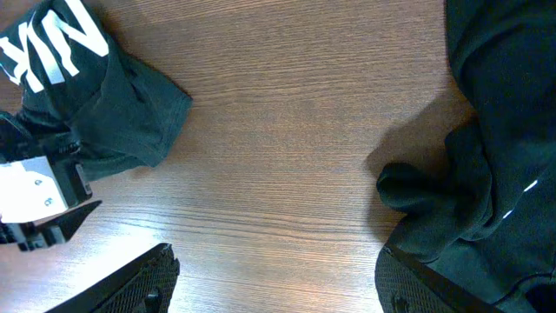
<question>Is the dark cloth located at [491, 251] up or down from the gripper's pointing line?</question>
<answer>down</answer>
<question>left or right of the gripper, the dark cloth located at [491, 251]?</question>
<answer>right</answer>
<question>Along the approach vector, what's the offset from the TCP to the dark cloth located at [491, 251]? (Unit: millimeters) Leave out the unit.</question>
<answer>147</answer>
